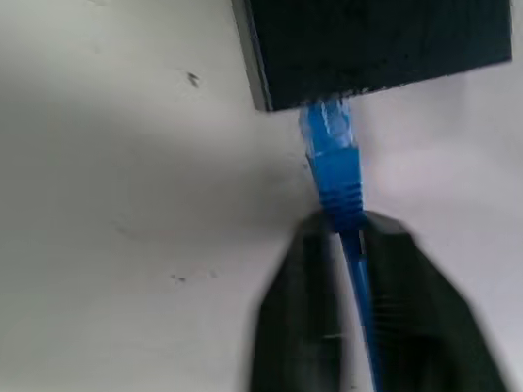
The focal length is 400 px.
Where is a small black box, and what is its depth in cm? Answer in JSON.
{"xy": [324, 36], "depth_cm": 6.5}
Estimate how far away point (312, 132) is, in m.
0.082
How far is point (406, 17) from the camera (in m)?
0.066
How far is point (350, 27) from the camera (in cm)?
6.5
